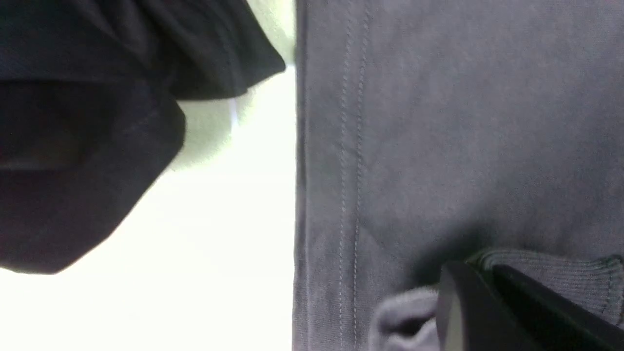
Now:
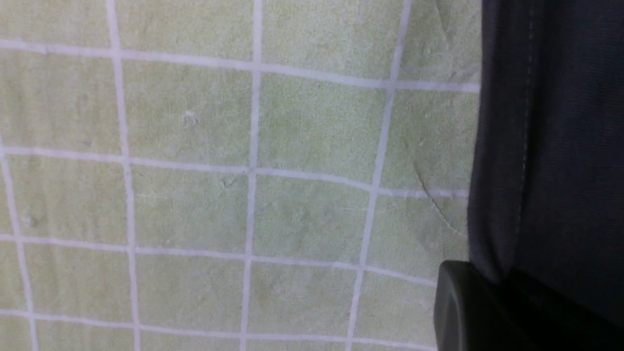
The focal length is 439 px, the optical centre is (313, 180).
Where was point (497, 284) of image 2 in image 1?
on the gripper
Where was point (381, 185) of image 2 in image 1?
out of view
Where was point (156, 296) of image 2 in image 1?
out of view
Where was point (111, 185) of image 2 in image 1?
out of view
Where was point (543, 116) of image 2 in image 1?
out of view
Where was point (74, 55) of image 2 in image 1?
out of view
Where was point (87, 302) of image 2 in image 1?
out of view
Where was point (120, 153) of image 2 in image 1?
out of view
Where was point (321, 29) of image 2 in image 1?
out of view
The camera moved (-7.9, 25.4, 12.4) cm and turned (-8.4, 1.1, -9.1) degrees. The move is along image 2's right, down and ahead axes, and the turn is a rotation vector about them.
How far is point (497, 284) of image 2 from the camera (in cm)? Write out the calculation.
In image 1: it moves with the camera, so can't triangulate
Depth by eye: about 10.2 cm
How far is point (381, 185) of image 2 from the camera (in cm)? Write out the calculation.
In image 1: out of view, so can't triangulate
Depth by eye: about 16.8 cm
